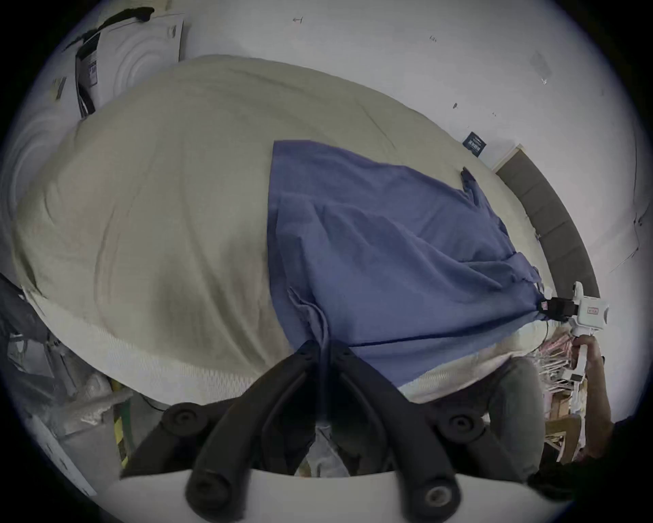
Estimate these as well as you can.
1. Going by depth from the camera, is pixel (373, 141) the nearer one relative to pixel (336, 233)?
nope
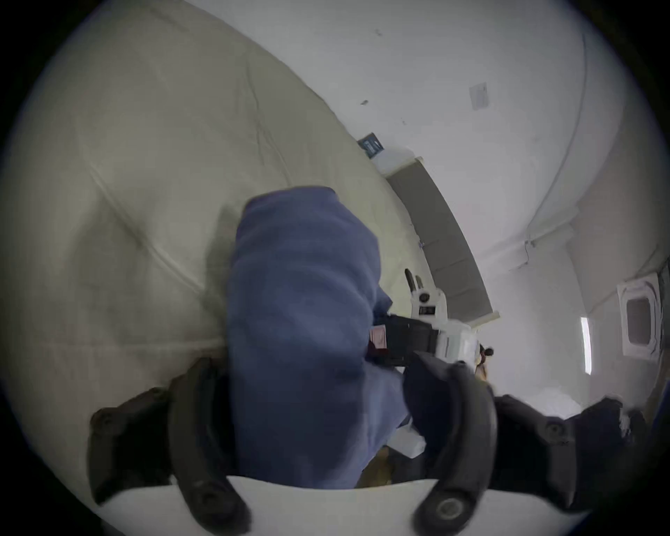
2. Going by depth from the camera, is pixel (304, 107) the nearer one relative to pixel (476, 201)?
yep
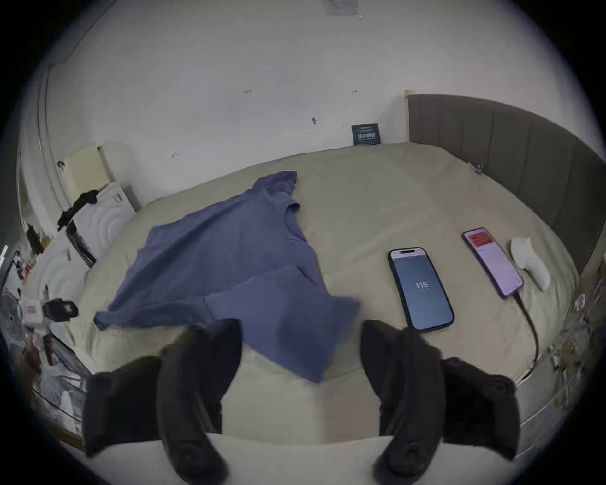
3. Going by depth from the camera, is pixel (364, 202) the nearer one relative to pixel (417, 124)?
yep
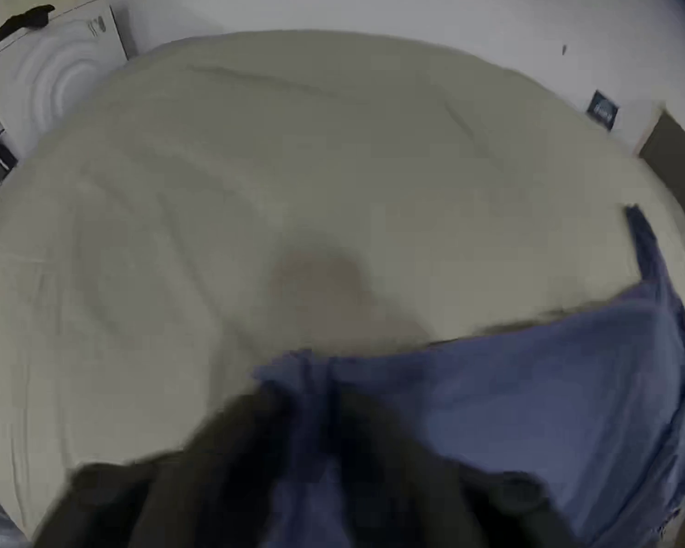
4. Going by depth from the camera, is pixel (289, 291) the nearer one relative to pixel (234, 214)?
yep
